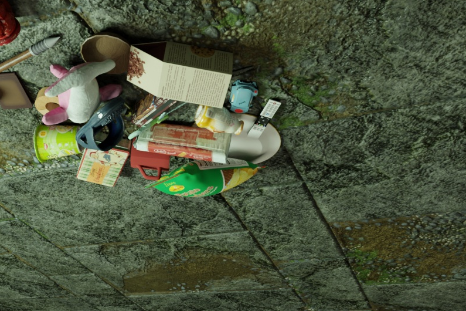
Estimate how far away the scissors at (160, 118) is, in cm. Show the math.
Opposite edges: (127, 138), (185, 103)
True span across the view ≈ 15.3 cm
Span in pixels = √((185 − 127)² + (138 − 103)²) = 68 px
Focal length ≈ 540 px
Depth = focal length × true span / span in pixels = 540 × 15.3 / 68 = 121.5 cm
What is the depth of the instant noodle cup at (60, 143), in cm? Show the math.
Opposite edges: (34, 149), (81, 149)
True span across the view ≈ 12.0 cm
Span in pixels = 81 − 34 = 47 px
Depth = focal length × true span / span in pixels = 540 × 12.0 / 47 = 137.9 cm
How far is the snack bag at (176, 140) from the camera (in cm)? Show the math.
Opposite edges: (139, 134), (229, 148)
True span across the view ≈ 21.6 cm
Span in pixels = √((229 − 139)² + (148 − 134)²) = 91 px
Depth = focal length × true span / span in pixels = 540 × 21.6 / 91 = 128.2 cm
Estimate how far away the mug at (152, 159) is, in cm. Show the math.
Opposite edges: (130, 151), (169, 168)
True span across the view ≈ 10.6 cm
Span in pixels = √((169 − 130)² + (168 − 151)²) = 43 px
Depth = focal length × true span / span in pixels = 540 × 10.6 / 43 = 133.1 cm
